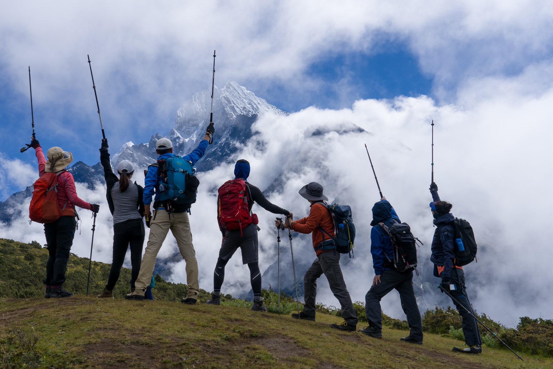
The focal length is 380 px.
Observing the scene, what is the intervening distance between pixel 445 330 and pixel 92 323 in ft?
29.0

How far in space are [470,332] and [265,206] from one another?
414 centimetres

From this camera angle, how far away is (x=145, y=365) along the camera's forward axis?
12.3ft

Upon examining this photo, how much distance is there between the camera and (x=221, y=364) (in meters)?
3.88

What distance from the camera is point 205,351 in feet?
13.9

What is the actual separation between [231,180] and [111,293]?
307 centimetres

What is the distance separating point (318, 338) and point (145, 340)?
7.88 feet

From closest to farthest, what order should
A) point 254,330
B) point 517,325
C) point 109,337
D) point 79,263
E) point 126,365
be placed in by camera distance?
point 126,365 < point 109,337 < point 254,330 < point 517,325 < point 79,263

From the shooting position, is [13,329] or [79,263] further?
[79,263]

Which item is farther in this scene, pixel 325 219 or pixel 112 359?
pixel 325 219

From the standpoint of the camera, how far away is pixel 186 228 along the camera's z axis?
23.1 ft

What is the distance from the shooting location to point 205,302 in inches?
333

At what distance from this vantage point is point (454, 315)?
433 inches

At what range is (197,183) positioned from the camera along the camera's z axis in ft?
22.4

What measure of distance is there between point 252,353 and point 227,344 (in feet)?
1.29

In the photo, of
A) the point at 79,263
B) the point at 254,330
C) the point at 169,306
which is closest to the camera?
the point at 254,330

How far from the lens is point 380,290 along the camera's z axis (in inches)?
268

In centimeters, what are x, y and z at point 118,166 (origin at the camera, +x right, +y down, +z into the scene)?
(-302, -34, 725)

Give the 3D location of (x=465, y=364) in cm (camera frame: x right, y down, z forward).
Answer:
(264, 251, 537)

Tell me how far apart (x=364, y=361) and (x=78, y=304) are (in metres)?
4.36

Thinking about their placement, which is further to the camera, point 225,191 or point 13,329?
point 225,191

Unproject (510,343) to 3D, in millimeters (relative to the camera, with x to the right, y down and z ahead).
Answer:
(4950, 3364, 8157)

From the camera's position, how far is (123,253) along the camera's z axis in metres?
6.82
